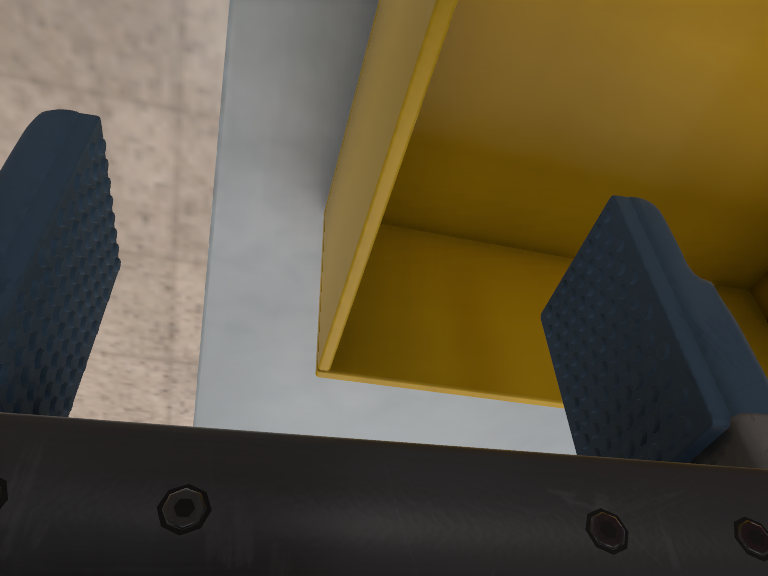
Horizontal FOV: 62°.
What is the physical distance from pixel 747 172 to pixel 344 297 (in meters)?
0.170

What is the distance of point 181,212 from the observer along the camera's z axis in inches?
53.97

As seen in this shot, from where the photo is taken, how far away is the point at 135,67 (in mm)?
1127

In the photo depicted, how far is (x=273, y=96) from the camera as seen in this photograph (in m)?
0.217

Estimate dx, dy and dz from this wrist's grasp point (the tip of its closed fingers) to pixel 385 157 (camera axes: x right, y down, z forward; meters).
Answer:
(0.006, -0.017, 0.011)

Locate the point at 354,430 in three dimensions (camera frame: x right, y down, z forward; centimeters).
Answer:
(-1.8, 8.5, 37.9)

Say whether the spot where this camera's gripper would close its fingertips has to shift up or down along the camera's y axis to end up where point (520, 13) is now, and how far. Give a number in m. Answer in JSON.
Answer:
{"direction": "up", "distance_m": 0.072}

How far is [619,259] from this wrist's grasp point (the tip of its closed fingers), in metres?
0.051

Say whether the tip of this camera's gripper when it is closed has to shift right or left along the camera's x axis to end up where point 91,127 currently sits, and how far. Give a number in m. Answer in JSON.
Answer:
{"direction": "left", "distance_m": 0.043}

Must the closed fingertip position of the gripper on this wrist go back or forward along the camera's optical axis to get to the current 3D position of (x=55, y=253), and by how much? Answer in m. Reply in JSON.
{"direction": "back", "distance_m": 0.038}

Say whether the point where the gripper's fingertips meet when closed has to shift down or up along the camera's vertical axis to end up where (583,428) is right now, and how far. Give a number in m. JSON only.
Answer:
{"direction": "down", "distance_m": 0.039}

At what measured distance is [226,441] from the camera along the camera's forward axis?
65mm

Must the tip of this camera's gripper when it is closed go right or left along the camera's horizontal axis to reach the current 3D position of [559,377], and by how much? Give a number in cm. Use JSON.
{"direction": "right", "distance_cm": 4.4}

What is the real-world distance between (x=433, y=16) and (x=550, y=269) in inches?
6.39

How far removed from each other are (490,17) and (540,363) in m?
0.116

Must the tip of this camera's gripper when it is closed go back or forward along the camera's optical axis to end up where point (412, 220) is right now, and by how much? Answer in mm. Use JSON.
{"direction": "forward", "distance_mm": 124}

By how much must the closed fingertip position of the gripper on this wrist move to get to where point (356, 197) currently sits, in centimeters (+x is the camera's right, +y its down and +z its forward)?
(-0.2, -1.3, 4.4)

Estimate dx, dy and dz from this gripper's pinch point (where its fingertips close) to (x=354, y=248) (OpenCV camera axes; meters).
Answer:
(-0.002, 0.001, 0.033)

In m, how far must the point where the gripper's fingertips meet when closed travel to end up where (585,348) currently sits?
0.052

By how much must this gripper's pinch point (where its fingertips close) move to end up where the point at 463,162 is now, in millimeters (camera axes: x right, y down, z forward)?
(35, -35, 104)
